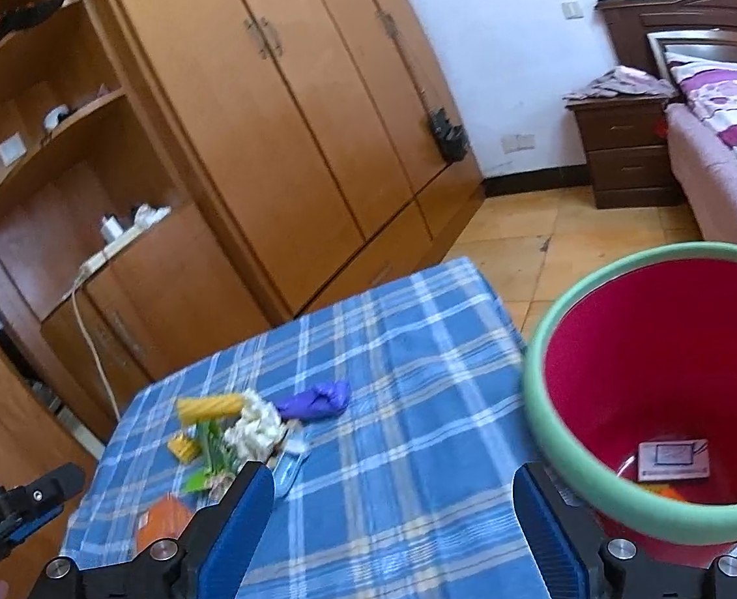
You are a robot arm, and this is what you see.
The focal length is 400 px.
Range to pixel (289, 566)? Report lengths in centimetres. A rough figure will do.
Looks like 22 cm.
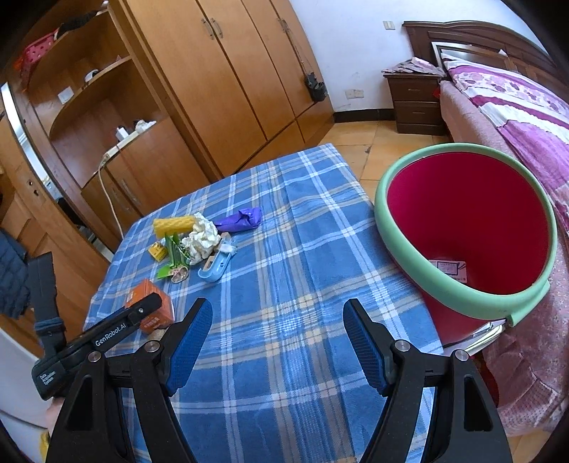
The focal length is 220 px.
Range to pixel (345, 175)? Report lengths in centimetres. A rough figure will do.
Looks like 32 cm.
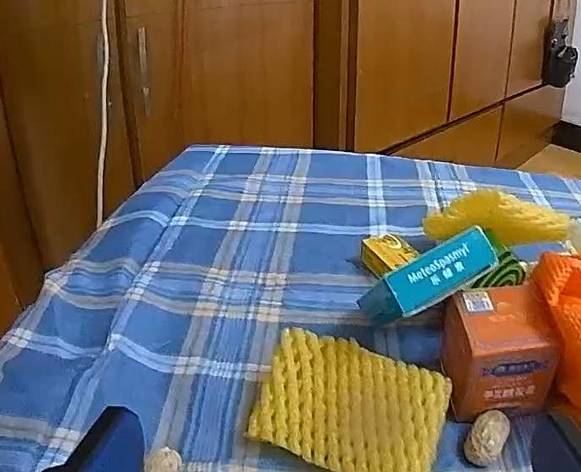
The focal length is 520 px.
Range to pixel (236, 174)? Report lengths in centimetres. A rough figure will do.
Looks like 48 cm.
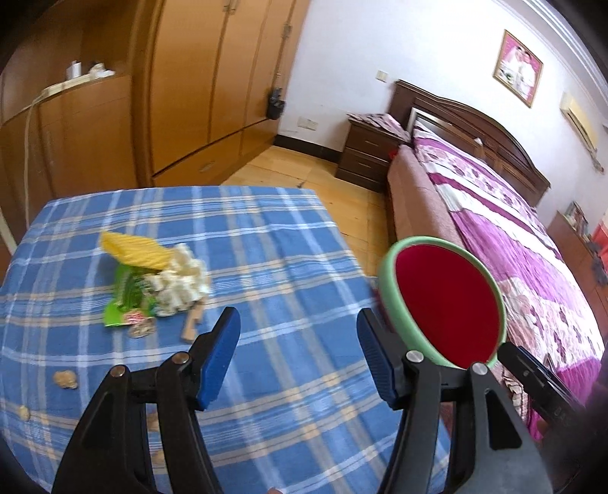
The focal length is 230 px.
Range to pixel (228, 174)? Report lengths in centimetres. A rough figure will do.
Looks like 145 cm.
